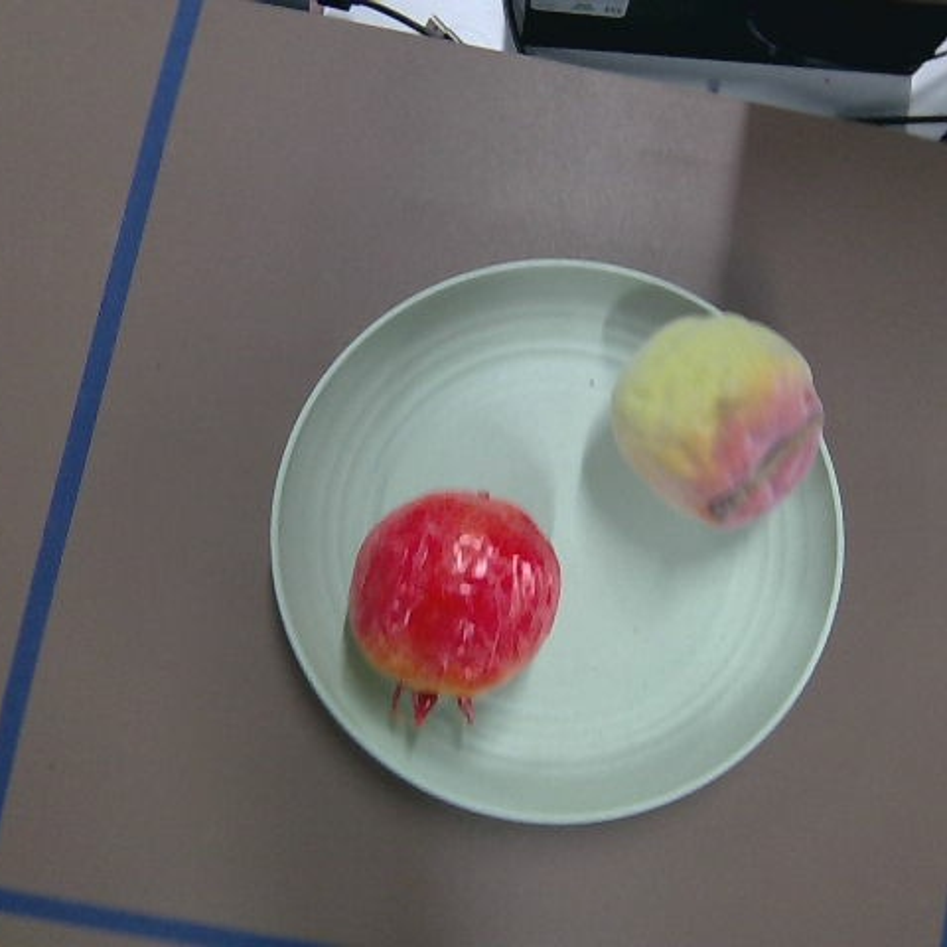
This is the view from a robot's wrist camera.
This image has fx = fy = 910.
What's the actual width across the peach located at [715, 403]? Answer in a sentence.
A gripper closing on the peach located at [715, 403] needs an opening of about 8.1 centimetres.

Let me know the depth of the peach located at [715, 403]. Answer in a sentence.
The picture puts the peach located at [715, 403] at a depth of 33.6 centimetres.

